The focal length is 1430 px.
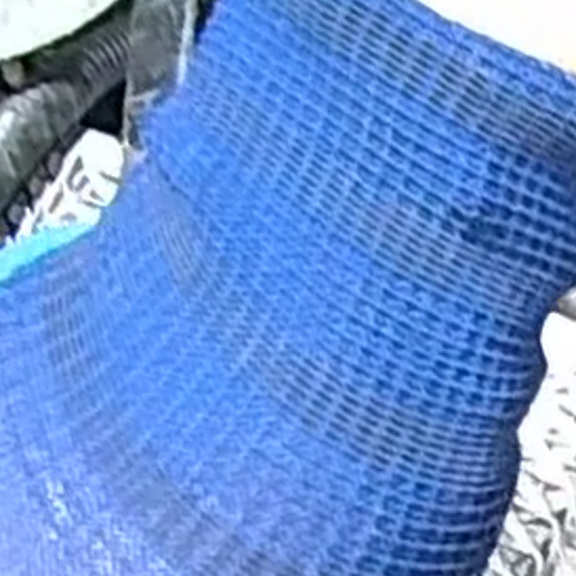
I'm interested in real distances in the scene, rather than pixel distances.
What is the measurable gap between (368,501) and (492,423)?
0.77 inches

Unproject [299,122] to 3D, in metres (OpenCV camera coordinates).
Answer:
(0.001, -0.020, 0.178)

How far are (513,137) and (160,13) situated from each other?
7.9cm

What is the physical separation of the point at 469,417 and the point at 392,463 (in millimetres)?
12

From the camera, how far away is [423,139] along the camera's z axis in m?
0.17

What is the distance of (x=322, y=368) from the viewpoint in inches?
6.88

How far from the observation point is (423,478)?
17.7 centimetres

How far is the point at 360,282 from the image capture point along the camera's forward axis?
175 millimetres

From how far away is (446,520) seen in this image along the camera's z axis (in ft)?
0.59

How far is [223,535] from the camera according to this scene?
173 mm

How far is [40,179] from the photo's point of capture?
1.579 feet

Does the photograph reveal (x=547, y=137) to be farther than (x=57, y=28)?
No

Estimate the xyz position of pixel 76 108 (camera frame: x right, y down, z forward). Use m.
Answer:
(-0.071, -0.060, 0.483)

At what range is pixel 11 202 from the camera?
47.4 centimetres

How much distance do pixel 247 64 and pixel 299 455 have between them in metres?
0.05

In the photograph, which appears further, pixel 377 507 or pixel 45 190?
pixel 45 190

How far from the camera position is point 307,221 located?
0.583 ft

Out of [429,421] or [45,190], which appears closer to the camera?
[429,421]

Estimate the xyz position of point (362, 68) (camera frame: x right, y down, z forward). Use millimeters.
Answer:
(9, -26, 173)
